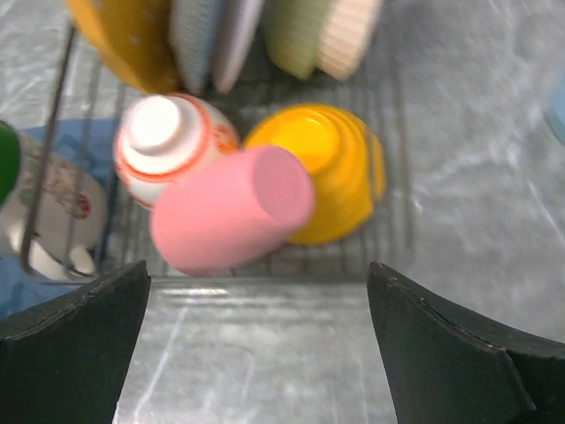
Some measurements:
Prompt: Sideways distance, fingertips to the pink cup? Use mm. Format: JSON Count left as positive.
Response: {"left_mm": 15}

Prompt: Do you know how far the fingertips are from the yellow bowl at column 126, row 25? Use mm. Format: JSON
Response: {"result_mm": 268}

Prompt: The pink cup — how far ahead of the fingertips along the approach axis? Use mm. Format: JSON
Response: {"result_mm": 67}

